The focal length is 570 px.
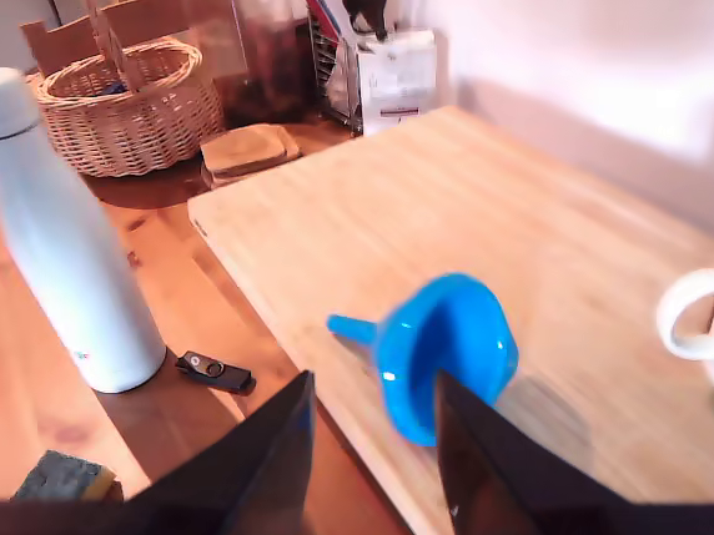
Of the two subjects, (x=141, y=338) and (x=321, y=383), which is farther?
(x=141, y=338)

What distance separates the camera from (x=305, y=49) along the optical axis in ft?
2.75

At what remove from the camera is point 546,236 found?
1.324ft

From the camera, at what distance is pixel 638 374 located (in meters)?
0.31

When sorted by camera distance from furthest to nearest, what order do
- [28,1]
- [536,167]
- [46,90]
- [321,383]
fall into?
1. [28,1]
2. [46,90]
3. [536,167]
4. [321,383]

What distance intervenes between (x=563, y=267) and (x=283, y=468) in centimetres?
31.7

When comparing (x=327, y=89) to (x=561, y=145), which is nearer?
(x=561, y=145)

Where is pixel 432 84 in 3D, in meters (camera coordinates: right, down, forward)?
(0.094, -0.230, 0.709)

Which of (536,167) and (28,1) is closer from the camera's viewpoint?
(536,167)

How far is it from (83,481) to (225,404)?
11.6 cm

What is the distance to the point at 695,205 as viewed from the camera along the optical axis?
551 millimetres

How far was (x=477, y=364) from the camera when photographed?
0.28 metres

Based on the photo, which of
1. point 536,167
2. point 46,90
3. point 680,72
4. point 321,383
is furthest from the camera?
point 46,90

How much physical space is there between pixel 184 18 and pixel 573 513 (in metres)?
0.93

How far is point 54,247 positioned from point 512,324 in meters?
0.32

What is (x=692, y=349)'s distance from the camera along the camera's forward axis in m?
0.29

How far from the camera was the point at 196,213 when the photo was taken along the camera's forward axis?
1.498 feet

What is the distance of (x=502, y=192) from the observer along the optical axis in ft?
1.47

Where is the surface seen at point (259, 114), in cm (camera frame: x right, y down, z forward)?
(-14.8, -23.3, 86.3)

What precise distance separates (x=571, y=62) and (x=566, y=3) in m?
0.06

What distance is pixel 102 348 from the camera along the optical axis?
1.532ft

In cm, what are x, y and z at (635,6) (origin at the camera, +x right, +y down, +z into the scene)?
(25.6, -24.1, 52.1)

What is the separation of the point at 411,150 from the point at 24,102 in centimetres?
29.7
